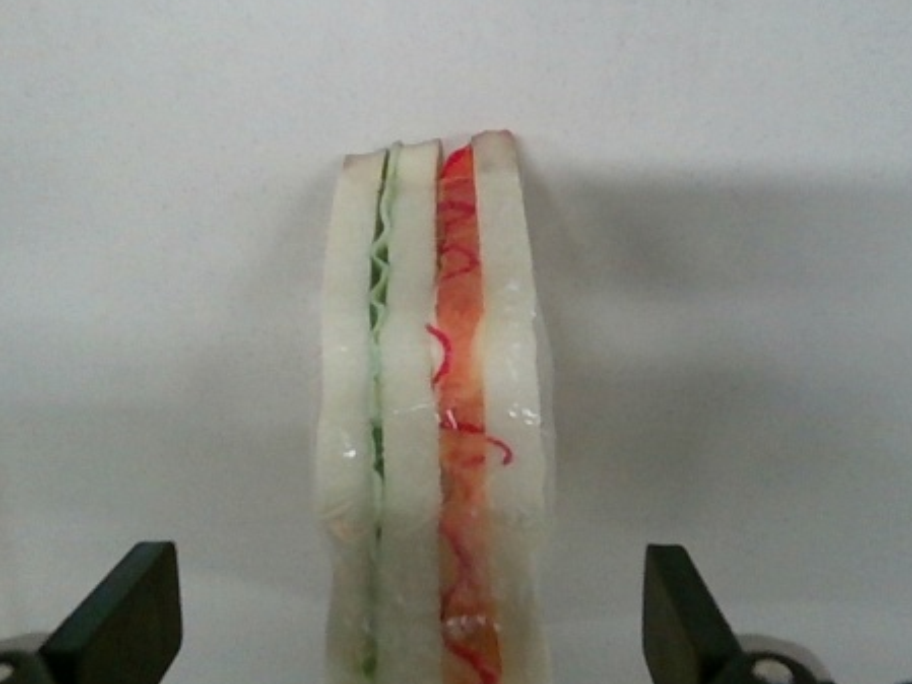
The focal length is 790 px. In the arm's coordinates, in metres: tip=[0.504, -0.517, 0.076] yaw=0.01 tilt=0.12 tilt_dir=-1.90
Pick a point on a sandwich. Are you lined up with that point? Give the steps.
Sandwich: pixel (433, 455)
Going straight down, the gripper lands at: (418, 555)
Error right in the picture: about 0.003 m
Error up in the picture: about 0.019 m
Picture right, in the arm's axes = (cos(yaw), sin(yaw)) = (cos(0.01), sin(0.01)) = (1.000, 0.010)
Picture up, in the arm's axes = (-sin(yaw), cos(yaw)) = (-0.010, 1.000)
Move = error right * picture right + error up * picture up = 0.003 * (1.000, 0.010) + 0.019 * (-0.010, 1.000) = (0.003, 0.019) m
Goal = tip + move = (0.504, -0.517) + (0.003, 0.019) = (0.507, -0.498) m
Length of the move = sqrt(0.003^2 + 0.019^2) = 0.019 m
Lined up (within 0.02 m)? 0.019 < 0.02, so yes
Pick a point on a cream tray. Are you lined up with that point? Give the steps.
Cream tray: pixel (797, 110)
Going straight down, the gripper lands at: (418, 555)
Error right in the picture: about 0.095 m
Error up in the picture: about 0.086 m
Picture right, in the arm's axes = (cos(yaw), sin(yaw)) = (cos(0.01), sin(0.01)) = (1.000, 0.010)
Picture up, in the arm's axes = (-sin(yaw), cos(yaw)) = (-0.010, 1.000)
Move = error right * picture right + error up * picture up = 0.095 * (1.000, 0.010) + 0.086 * (-0.010, 1.000) = (0.094, 0.087) m
Goal = tip + move = (0.504, -0.517) + (0.094, 0.087) = (0.598, -0.430) m
Length of the move = sqrt(0.094^2 + 0.087^2) = 0.128 m
Lined up (within 0.02 m)? 0.128 >= 0.02, so no
